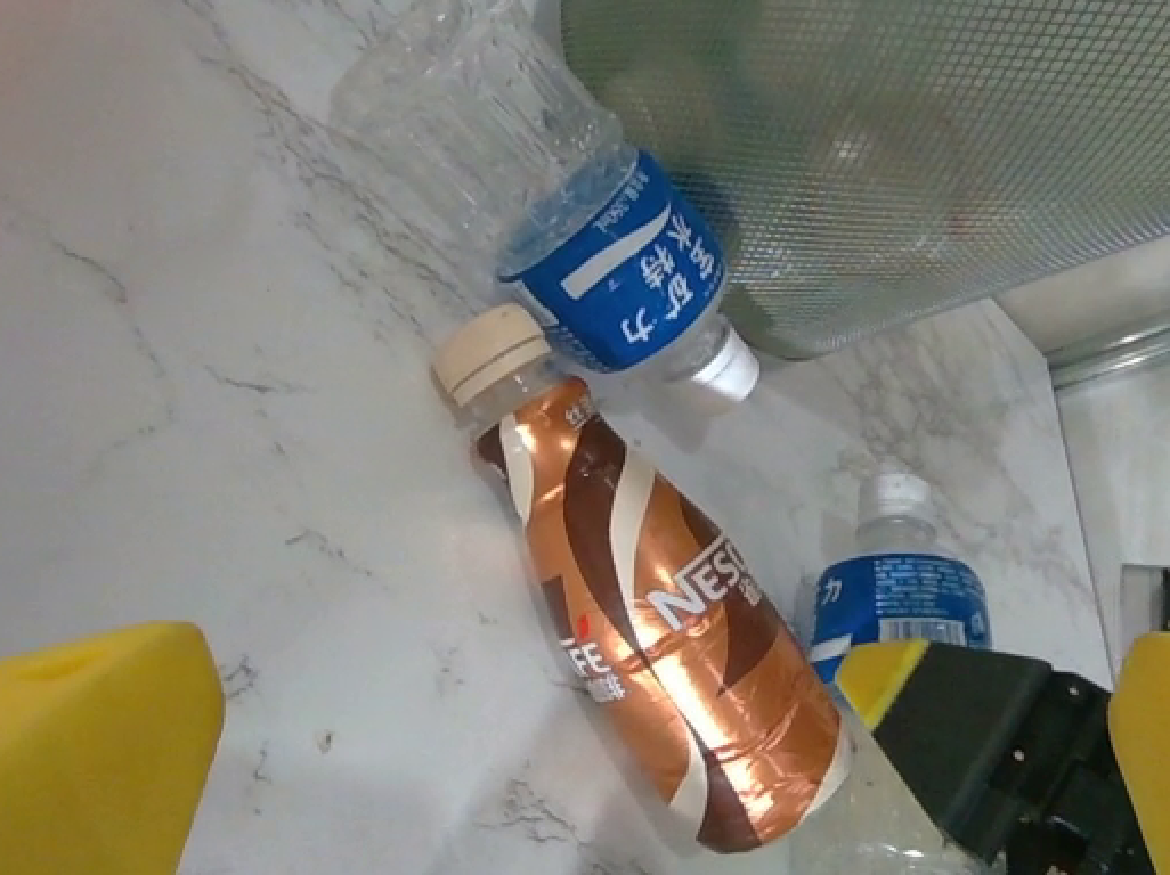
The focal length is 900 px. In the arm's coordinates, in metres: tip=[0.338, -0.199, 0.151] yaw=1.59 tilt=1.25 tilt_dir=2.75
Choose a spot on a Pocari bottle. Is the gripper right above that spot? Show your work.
Pocari bottle: at (464, 103)
Spot straight below the gripper: (128, 778)
Offset right in the picture ≈ 0.015 m
Offset up in the picture ≈ 0.168 m
Picture right, in the arm's axes = (cos(yaw), sin(yaw)) = (cos(1.59), sin(1.59)) = (-0.019, 1.000)
Picture up, in the arm's axes = (-sin(yaw), cos(yaw)) = (-1.000, -0.019)
Move = offset right × picture right + offset up × picture up = 0.015 × (-0.019, 1.000) + 0.168 × (-1.000, -0.019) = (-0.168, 0.012) m
New position = tip + move = (0.338, -0.199) + (-0.168, 0.012) = (0.170, -0.187) m
Length of the move = √((-0.168)² + 0.012²) = 0.168 m
Lined up (within 0.02 m)? 0.168 ≥ 0.02, so no
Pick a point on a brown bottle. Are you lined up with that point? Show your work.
Brown bottle: at (671, 634)
Spot straight below the gripper: (128, 778)
Offset right in the picture ≈ 0.105 m
Offset up in the picture ≈ 0.044 m
Picture right, in the arm's axes = (cos(yaw), sin(yaw)) = (cos(1.59), sin(1.59)) = (-0.019, 1.000)
Picture up, in the arm's axes = (-sin(yaw), cos(yaw)) = (-1.000, -0.019)
Move = offset right × picture right + offset up × picture up = 0.105 × (-0.019, 1.000) + 0.044 × (-1.000, -0.019) = (-0.046, 0.104) m
New position = tip + move = (0.338, -0.199) + (-0.046, 0.104) = (0.292, -0.095) m
Length of the move = √((-0.046)² + 0.104²) = 0.114 m
Lined up (within 0.02 m)? 0.114 ≥ 0.02, so no
